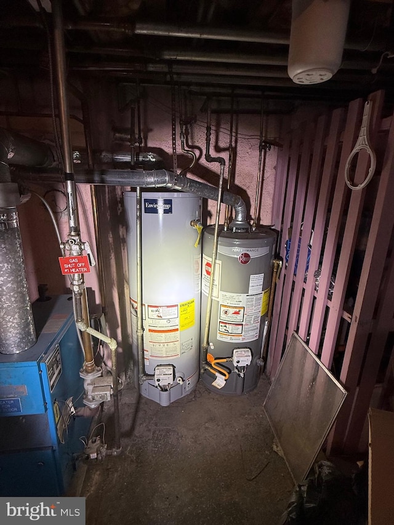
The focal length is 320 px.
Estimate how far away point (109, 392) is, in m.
1.845
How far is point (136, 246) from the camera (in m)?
2.066
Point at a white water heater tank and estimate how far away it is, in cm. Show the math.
Location: (166, 290)
Endpoints: (162, 191), (170, 401)
Span in the image = √((170 - 162)² + (401 - 191)²) = 210 px
Real span ≈ 143.0 cm
Distance from the camera = focal length × real span / span in the image = 320 × 143.0 / 210 = 217.9 cm
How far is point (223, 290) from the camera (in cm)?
223.5
